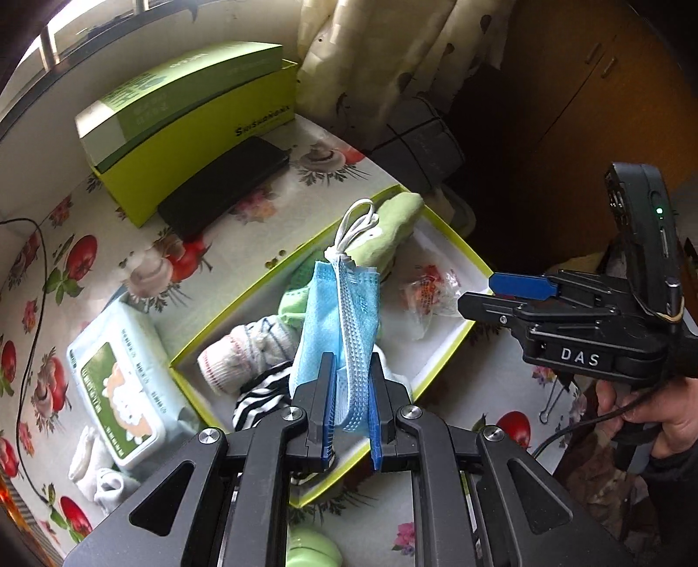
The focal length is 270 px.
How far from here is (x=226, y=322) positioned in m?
0.202

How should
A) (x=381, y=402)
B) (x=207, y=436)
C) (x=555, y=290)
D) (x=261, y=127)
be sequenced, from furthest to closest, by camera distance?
(x=261, y=127) > (x=555, y=290) > (x=381, y=402) > (x=207, y=436)

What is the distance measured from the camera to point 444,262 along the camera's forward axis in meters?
0.280

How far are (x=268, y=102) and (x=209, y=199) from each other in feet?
0.504

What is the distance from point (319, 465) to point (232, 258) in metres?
0.227

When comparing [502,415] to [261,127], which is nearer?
[502,415]

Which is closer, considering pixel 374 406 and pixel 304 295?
pixel 374 406

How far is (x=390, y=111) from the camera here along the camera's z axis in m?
0.378

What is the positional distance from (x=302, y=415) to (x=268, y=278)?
0.156 meters

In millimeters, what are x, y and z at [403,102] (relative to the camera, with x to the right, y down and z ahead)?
(146, -493, 558)

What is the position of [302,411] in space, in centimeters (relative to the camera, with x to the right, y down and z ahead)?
(-1.5, 3.9, 8.0)

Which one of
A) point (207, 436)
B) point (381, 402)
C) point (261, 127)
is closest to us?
point (207, 436)

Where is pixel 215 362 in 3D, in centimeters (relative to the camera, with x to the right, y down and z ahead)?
(-9.6, 5.1, 17.4)

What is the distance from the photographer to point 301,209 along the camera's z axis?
281 millimetres

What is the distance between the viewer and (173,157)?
0.728 feet

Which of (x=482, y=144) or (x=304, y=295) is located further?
(x=482, y=144)

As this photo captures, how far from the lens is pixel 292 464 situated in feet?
0.221

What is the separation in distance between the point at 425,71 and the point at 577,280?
68.4 cm

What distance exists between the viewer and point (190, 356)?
0.188 m

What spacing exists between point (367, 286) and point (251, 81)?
28.7 cm

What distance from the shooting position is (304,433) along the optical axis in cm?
7.6

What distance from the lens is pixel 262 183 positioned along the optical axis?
0.287m

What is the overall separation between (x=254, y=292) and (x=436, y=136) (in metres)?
0.637
